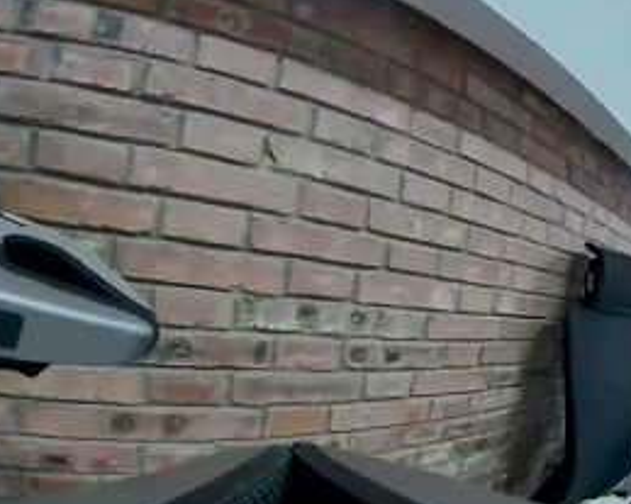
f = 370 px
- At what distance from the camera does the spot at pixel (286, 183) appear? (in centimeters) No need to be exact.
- ~53 centimeters
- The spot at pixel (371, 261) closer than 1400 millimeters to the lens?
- yes
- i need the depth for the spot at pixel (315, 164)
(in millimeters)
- ~546 millimeters
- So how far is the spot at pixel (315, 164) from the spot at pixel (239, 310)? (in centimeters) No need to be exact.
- ~24 centimeters
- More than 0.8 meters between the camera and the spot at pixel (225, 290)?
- no
